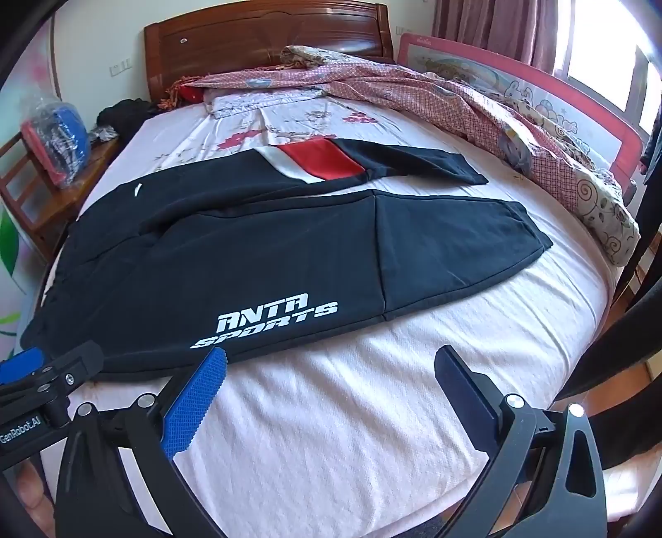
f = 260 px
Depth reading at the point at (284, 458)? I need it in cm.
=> roughly 17.0 cm
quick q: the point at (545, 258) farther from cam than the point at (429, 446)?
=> yes
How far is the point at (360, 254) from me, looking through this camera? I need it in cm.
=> roughly 29.2 cm
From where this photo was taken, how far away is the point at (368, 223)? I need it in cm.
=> roughly 32.2 cm
